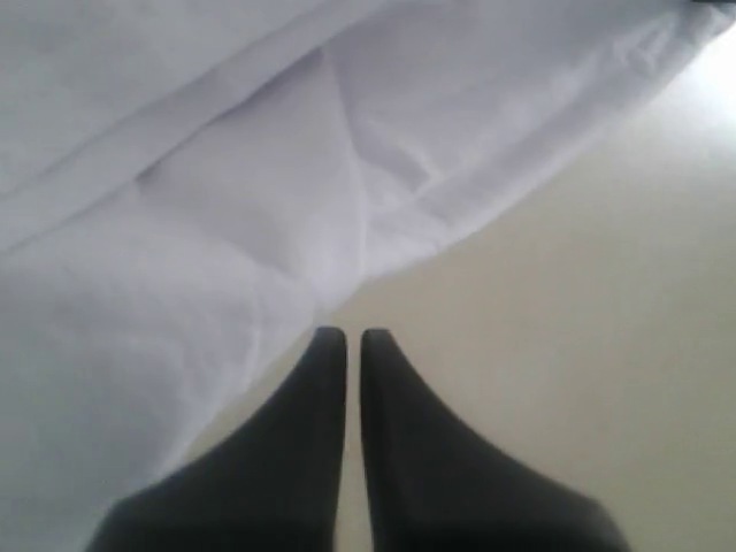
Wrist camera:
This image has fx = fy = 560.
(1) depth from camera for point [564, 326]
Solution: 23.6cm
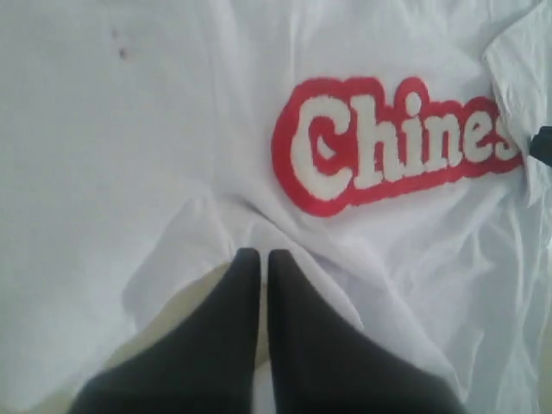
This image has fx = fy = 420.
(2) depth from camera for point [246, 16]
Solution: 23.6cm
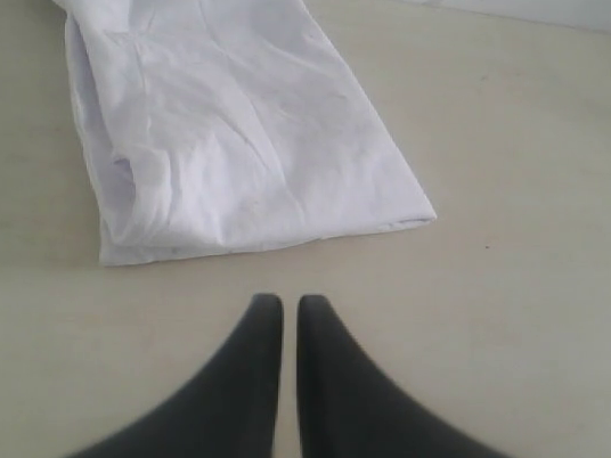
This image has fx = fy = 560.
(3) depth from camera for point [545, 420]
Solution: 34.3cm
